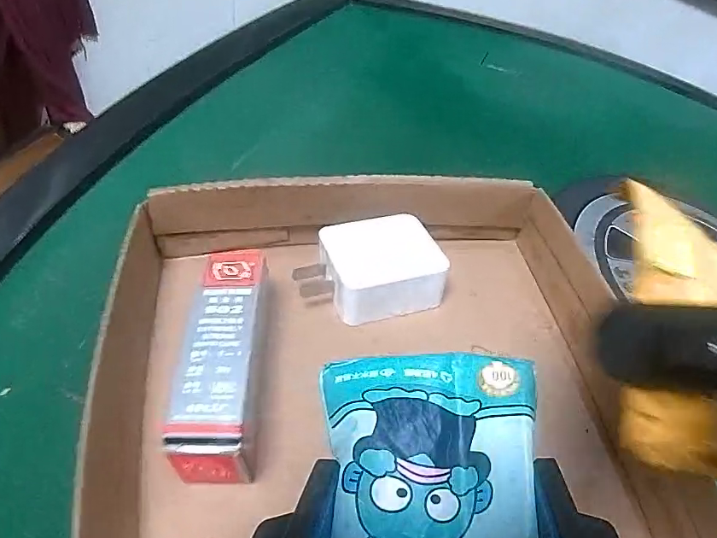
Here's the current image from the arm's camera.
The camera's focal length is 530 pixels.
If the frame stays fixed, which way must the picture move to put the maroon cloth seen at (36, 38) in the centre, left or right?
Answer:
Right
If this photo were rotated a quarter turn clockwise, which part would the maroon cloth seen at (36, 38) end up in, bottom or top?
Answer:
Top
